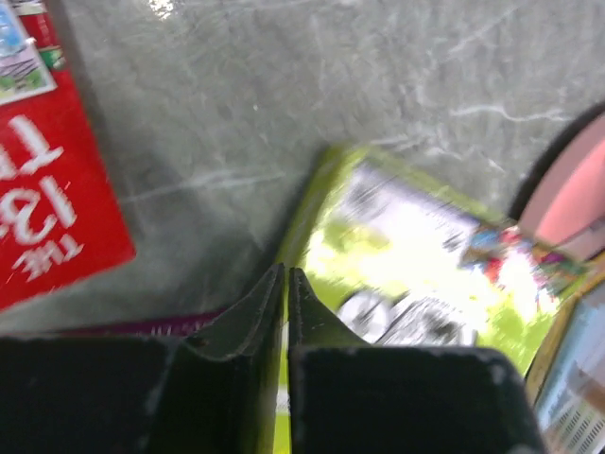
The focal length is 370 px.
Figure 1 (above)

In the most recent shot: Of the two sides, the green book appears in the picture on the right.
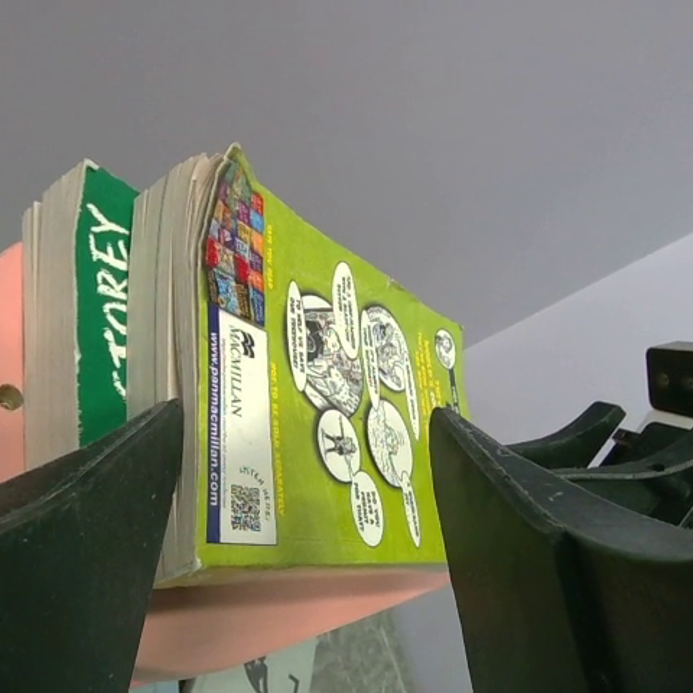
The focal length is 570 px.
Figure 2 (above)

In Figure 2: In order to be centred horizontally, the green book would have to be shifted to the right.
